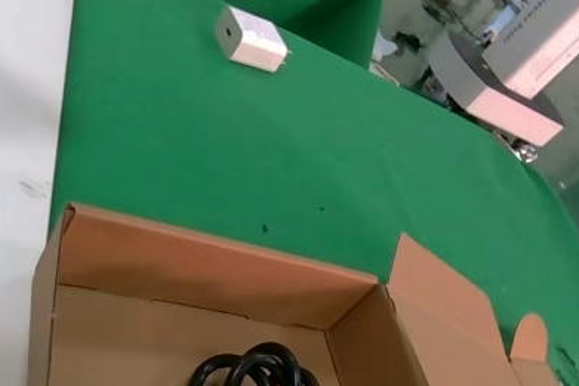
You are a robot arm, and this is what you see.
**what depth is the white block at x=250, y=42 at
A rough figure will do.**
Approx. 0.50 meters.

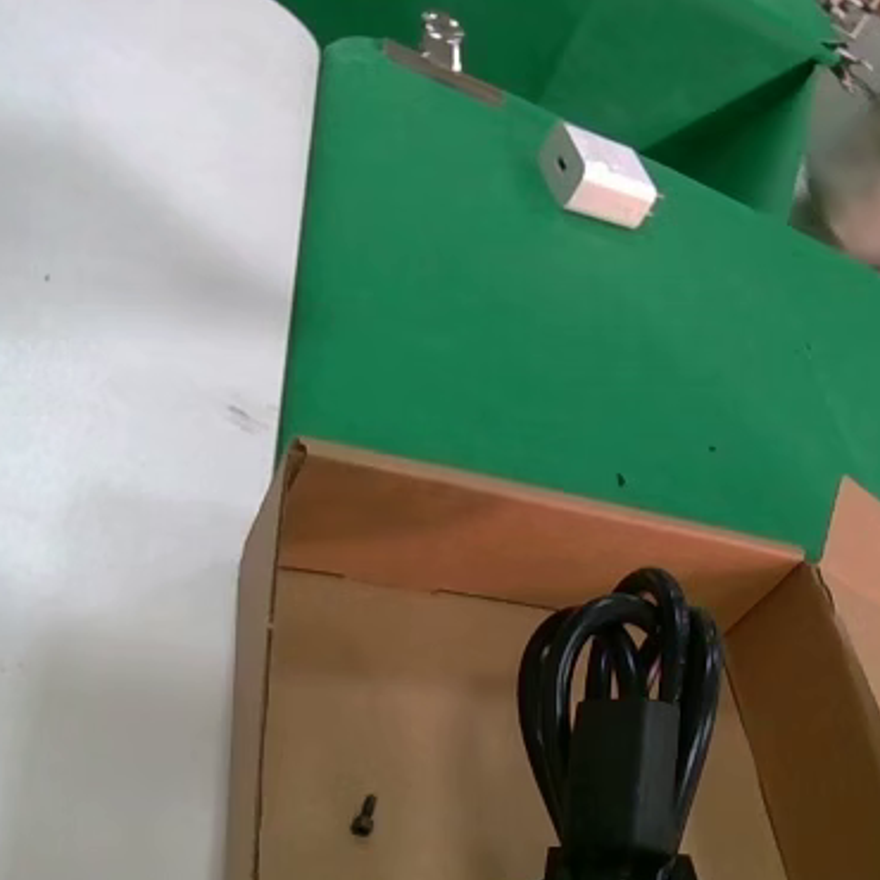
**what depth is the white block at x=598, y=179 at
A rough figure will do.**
Approx. 0.50 meters.

